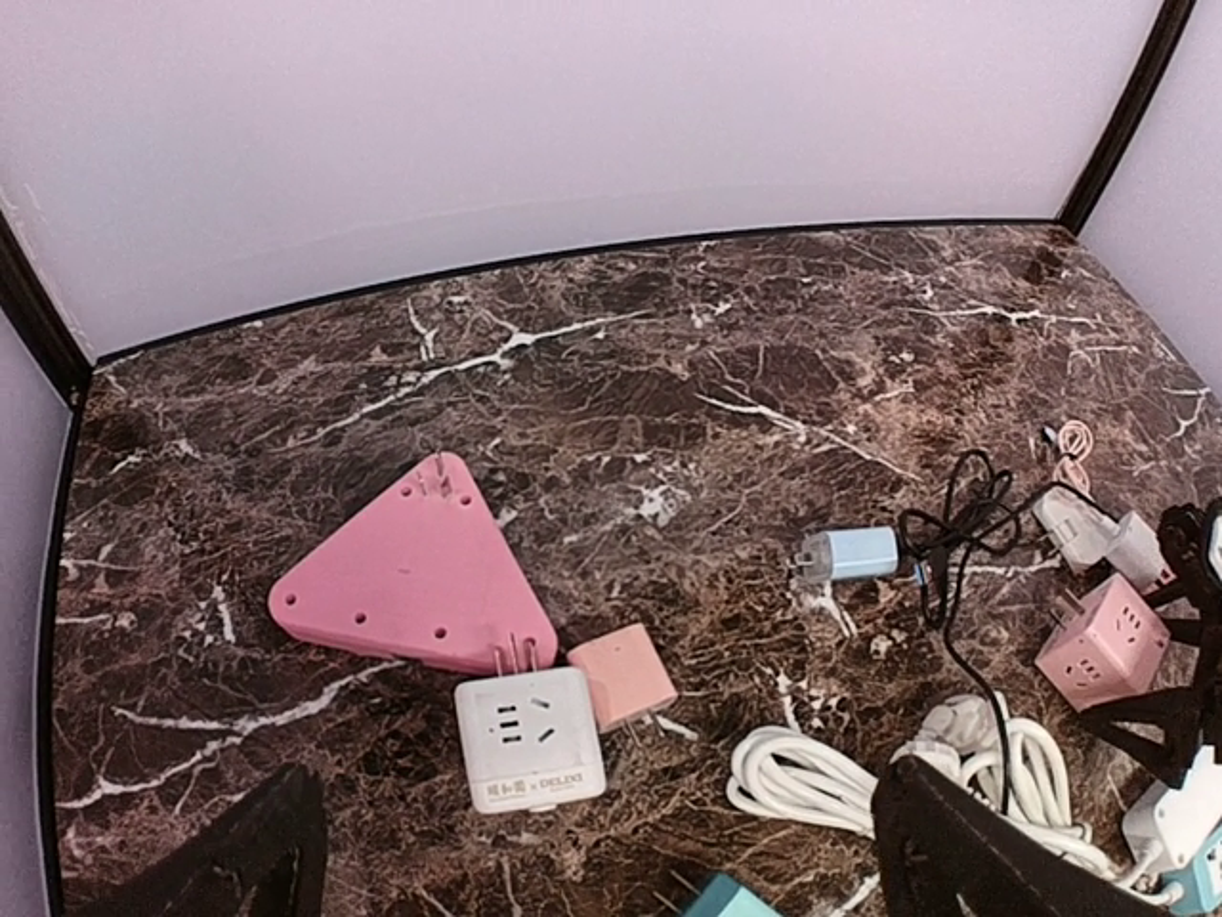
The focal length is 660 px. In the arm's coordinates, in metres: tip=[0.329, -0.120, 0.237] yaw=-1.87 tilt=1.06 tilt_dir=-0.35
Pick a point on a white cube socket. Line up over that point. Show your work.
White cube socket: pixel (529, 738)
Where the gripper would land: (565, 859)
Gap right in the image ≈ -0.017 m
Gap up in the image ≈ 0.048 m
Image right, in the arm's axes = (cos(yaw), sin(yaw)) = (cos(-1.87), sin(-1.87)) = (-0.295, -0.956)
Image up, in the arm's axes = (-sin(yaw), cos(yaw)) = (0.956, -0.295)
Move = gap right × image right + gap up × image up = -0.017 × (-0.295, -0.956) + 0.048 × (0.956, -0.295) = (0.051, 0.002) m
New position = tip + move = (0.329, -0.120) + (0.051, 0.002) = (0.380, -0.118) m
Length of the move = √(0.051² + 0.002²) = 0.051 m
Lined up already (within 0.02 m)? 0.051 ≥ 0.02, so no
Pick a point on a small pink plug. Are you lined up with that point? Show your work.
Small pink plug: pixel (623, 675)
Where the gripper would land: (565, 859)
Gap right in the image ≈ 0.026 m
Gap up in the image ≈ 0.088 m
Image right, in the arm's axes = (cos(yaw), sin(yaw)) = (cos(-1.87), sin(-1.87)) = (-0.295, -0.956)
Image up, in the arm's axes = (-sin(yaw), cos(yaw)) = (0.956, -0.295)
Move = gap right × image right + gap up × image up = 0.026 × (-0.295, -0.956) + 0.088 × (0.956, -0.295) = (0.076, -0.051) m
New position = tip + move = (0.329, -0.120) + (0.076, -0.051) = (0.405, -0.171) m
Length of the move = √(0.076² + (-0.051)²) = 0.092 m
Lined up (within 0.02 m)? 0.092 ≥ 0.02, so no
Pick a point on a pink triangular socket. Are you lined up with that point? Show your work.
Pink triangular socket: pixel (415, 574)
Where the gripper would land: (565, 859)
Gap right in the image ≈ -0.079 m
Gap up in the image ≈ 0.136 m
Image right, in the arm's axes = (cos(yaw), sin(yaw)) = (cos(-1.87), sin(-1.87)) = (-0.295, -0.956)
Image up, in the arm's axes = (-sin(yaw), cos(yaw)) = (0.956, -0.295)
Move = gap right × image right + gap up × image up = -0.079 × (-0.295, -0.956) + 0.136 × (0.956, -0.295) = (0.153, 0.035) m
New position = tip + move = (0.329, -0.120) + (0.153, 0.035) = (0.482, -0.085) m
Length of the move = √(0.153² + 0.035²) = 0.157 m
Lined up (within 0.02 m)? 0.157 ≥ 0.02, so no
